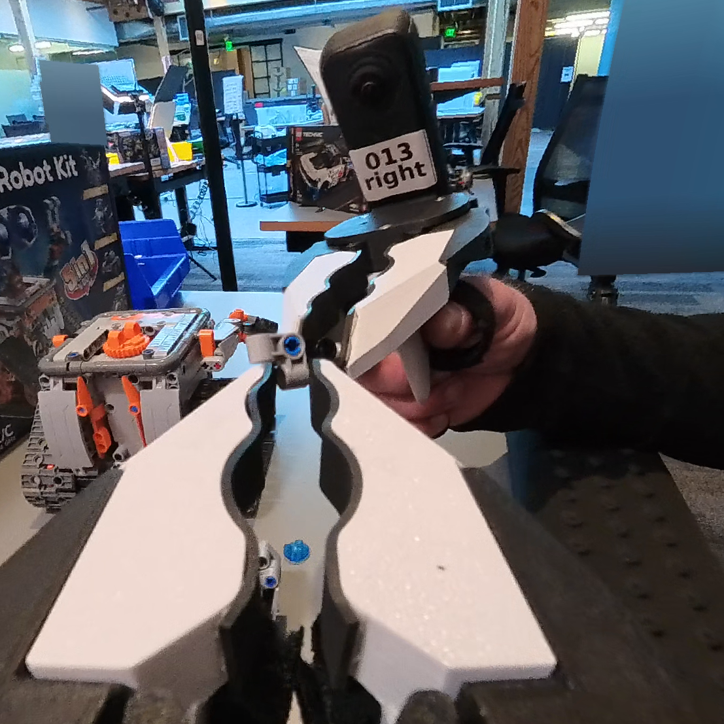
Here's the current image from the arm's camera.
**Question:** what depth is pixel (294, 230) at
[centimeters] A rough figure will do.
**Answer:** ~180 centimeters

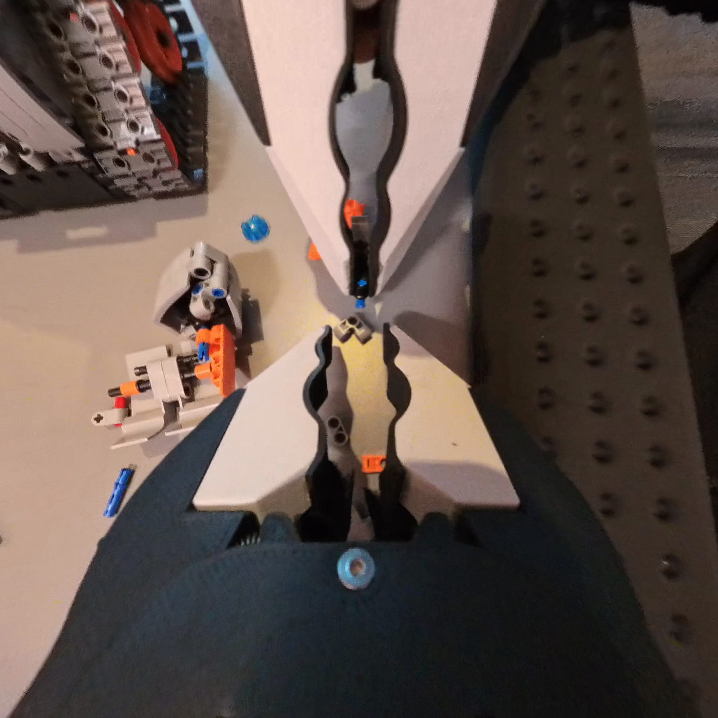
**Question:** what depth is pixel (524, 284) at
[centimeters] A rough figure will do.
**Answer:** ~15 centimeters

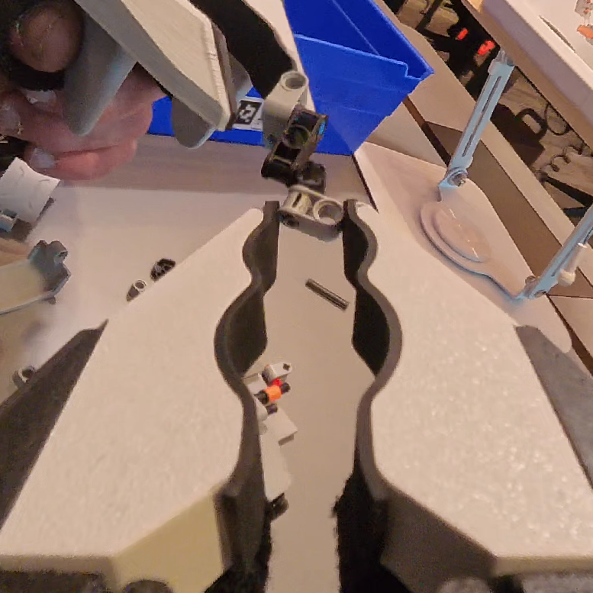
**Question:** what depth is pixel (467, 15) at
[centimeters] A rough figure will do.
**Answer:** ~269 centimeters

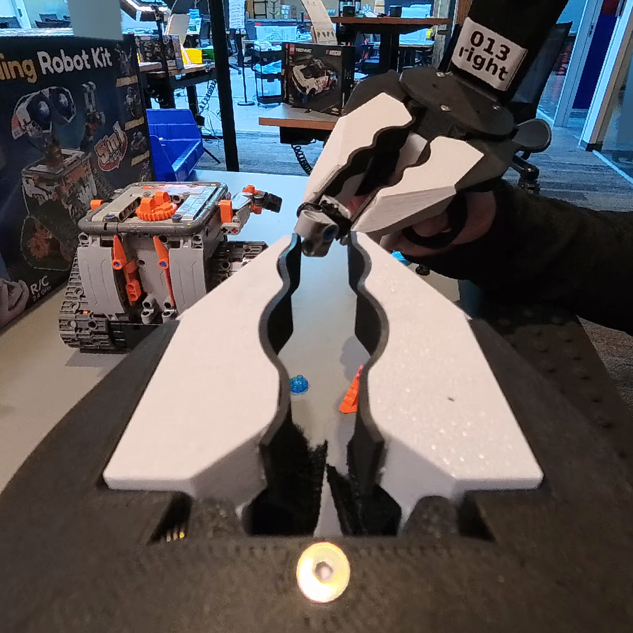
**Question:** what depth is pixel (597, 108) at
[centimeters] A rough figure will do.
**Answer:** ~362 centimeters

